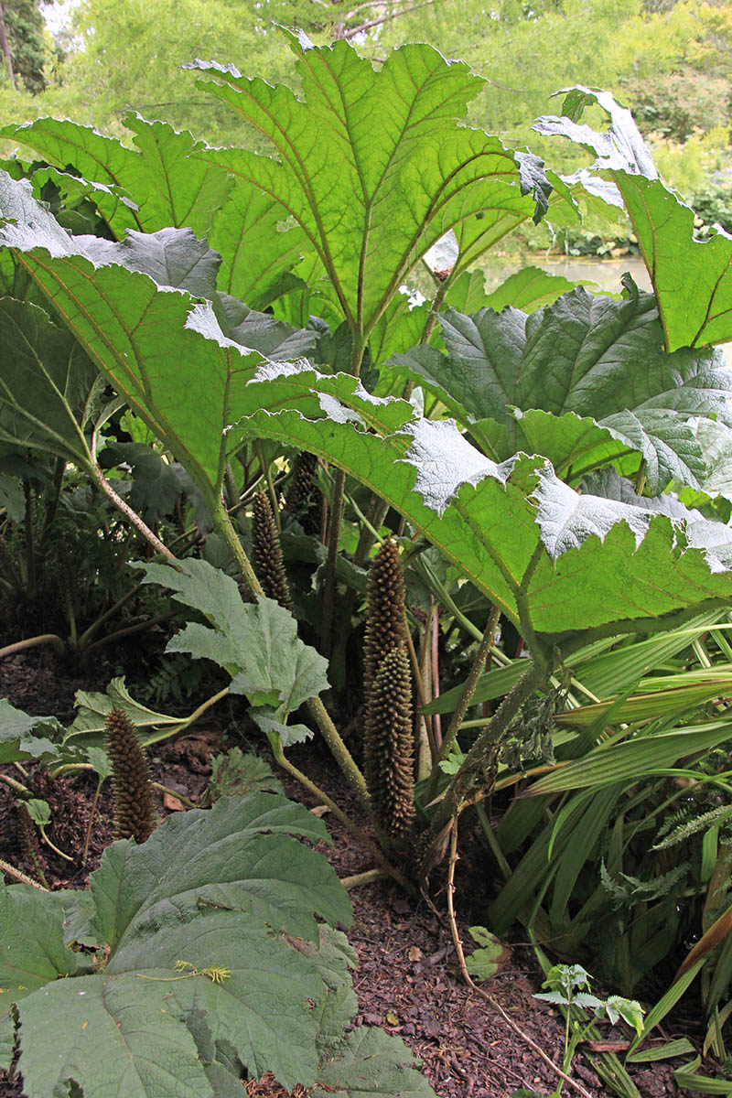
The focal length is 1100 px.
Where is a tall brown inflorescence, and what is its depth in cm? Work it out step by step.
Position in the image: (387, 697)
Edges: (385, 542), (392, 838)
Span in the image = √((392 - 385)² + (838 - 542)²) = 296 px
Physical span ≈ 69.5 cm
Distance = focal length · physical span / span in the image = 1100 · 69.5 / 296 = 258.3 cm
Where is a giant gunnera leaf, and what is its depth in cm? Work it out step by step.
Position in the image: (374, 166)
Edges: (190, 67), (512, 225)
Span in the image = √((512 - 190)² + (225 - 67)²) = 359 px
Physical span ≈ 85.1 cm
Distance = focal length · physical span / span in the image = 1100 · 85.1 / 359 = 260.8 cm
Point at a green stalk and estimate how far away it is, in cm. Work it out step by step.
Position in the image: (312, 703)
Edges: (215, 510), (367, 803)
Span in the image = √((367 - 215)² + (803 - 510)²) = 330 px
Physical span ≈ 77.4 cm
Distance = focal length · physical span / span in the image = 1100 · 77.4 / 330 = 258.0 cm
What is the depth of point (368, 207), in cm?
267.7
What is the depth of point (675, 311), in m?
2.535
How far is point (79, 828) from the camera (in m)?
2.584
